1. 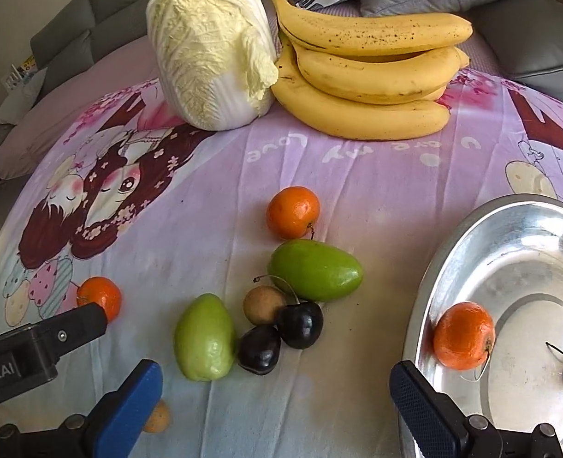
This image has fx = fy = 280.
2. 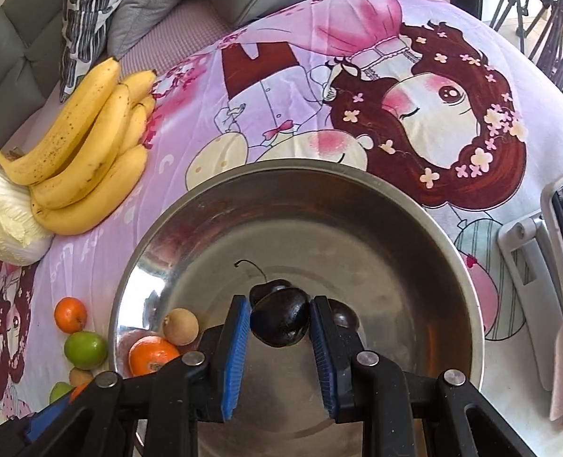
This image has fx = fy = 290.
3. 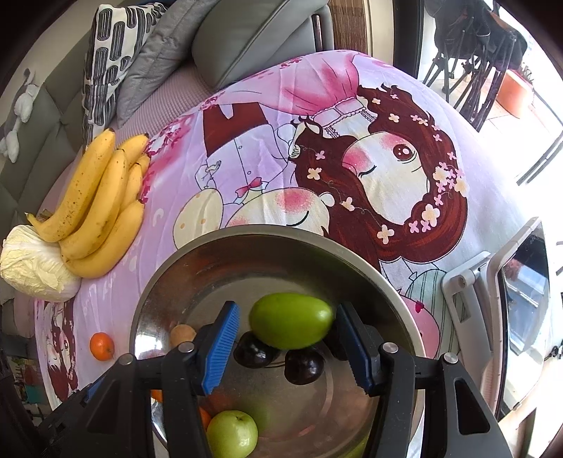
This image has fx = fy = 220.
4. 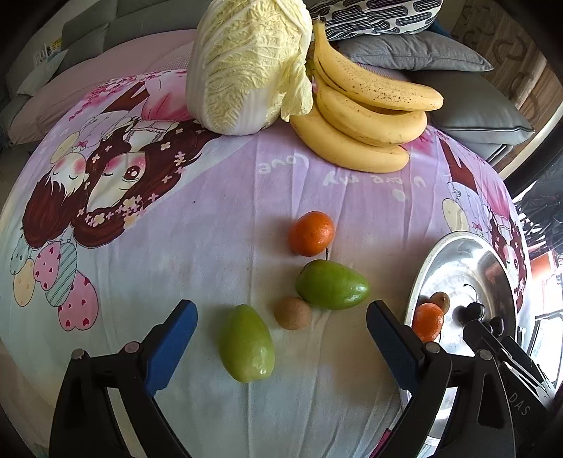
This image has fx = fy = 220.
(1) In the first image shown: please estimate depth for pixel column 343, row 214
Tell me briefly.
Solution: 19.5 cm.
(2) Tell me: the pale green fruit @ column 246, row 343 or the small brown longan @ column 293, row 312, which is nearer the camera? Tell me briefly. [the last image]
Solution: Should be the pale green fruit.
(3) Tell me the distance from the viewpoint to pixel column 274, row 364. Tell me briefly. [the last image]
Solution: 14.1 cm.
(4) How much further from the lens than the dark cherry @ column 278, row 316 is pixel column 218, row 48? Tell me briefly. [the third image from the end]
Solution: About 20.2 cm.
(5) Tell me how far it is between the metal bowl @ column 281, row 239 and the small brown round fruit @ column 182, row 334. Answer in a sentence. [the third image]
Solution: I get 11.4 cm.
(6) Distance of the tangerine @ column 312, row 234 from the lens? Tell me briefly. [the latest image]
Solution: Estimated at 15.5 cm.
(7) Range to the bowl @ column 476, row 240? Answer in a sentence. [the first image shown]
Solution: Its depth is about 14.2 cm.
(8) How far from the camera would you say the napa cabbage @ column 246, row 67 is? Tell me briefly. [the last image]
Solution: About 12.2 cm.
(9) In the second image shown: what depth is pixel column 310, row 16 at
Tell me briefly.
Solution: About 28.0 cm from the camera.
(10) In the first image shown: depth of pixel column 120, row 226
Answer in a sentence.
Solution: Pixel column 120, row 226 sits about 24.5 cm away.
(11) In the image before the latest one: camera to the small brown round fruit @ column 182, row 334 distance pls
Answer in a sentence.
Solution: Its depth is about 15.3 cm.
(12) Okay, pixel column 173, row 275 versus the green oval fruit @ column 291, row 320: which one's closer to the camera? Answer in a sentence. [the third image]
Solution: The green oval fruit @ column 291, row 320 is closer.
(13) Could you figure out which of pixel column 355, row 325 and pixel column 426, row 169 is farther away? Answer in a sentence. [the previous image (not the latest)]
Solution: Pixel column 426, row 169 is more distant.
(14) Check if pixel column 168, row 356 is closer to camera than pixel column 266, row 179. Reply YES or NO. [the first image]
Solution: YES.
